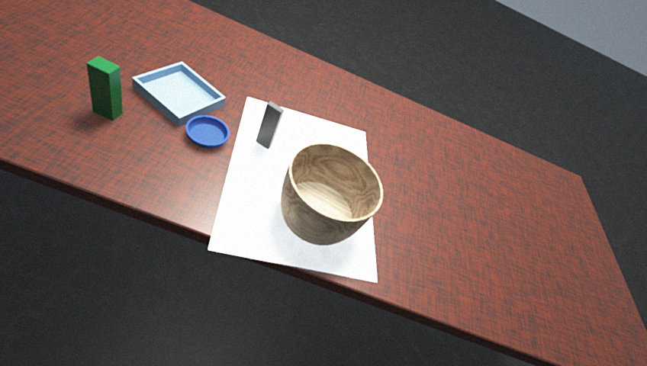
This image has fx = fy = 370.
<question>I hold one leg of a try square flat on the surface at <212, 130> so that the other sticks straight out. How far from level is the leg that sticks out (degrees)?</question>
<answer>90</answer>
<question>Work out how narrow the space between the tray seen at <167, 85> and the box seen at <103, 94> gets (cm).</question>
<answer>5.3</answer>
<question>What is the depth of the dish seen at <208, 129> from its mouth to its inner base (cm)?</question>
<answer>1.3</answer>
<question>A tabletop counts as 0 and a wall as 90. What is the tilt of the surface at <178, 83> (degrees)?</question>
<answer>0</answer>
